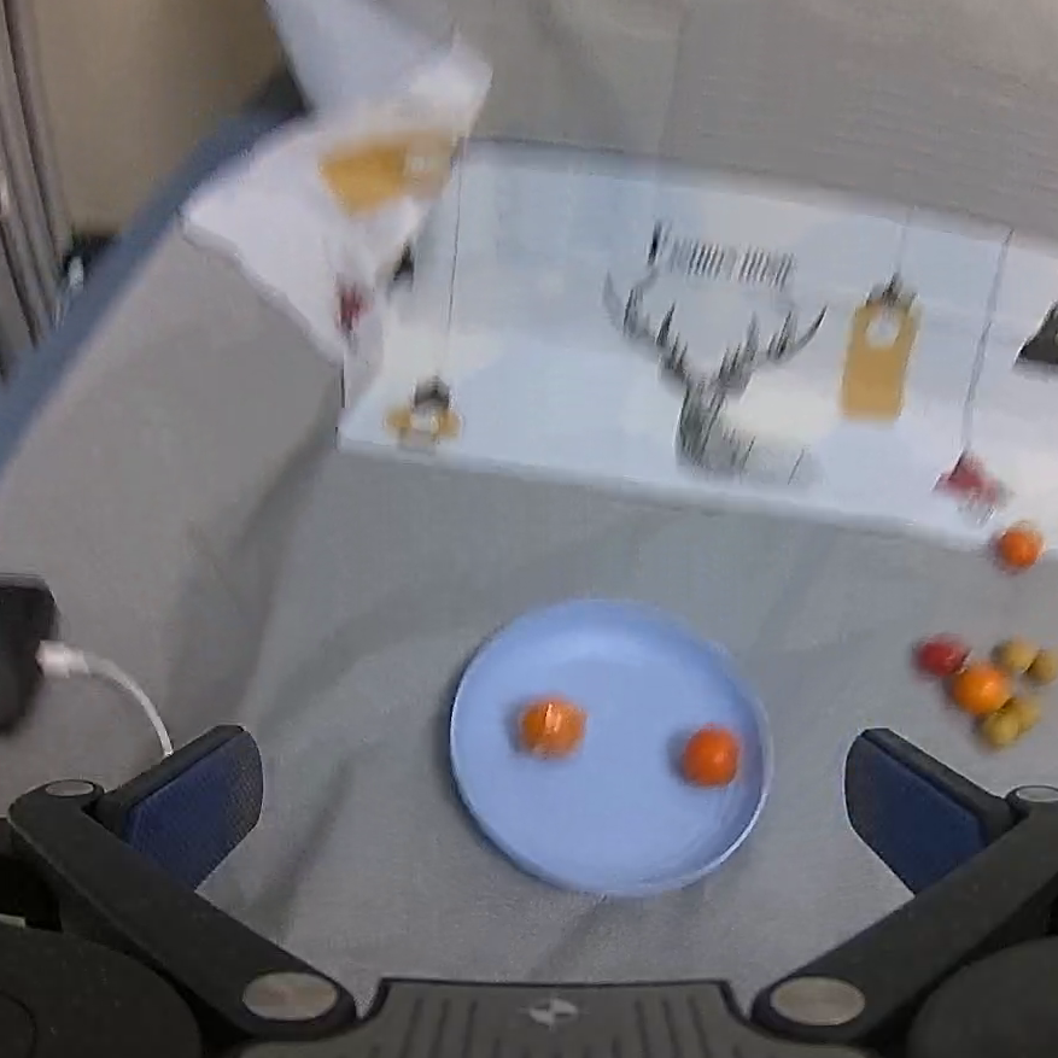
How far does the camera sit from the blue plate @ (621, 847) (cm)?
49.9
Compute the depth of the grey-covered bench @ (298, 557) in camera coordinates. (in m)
0.593
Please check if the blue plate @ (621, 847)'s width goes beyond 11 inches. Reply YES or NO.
NO
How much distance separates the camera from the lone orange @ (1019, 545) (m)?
0.675
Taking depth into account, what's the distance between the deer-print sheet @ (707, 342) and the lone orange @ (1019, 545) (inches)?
12.7
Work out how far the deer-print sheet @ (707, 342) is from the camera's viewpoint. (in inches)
30.3
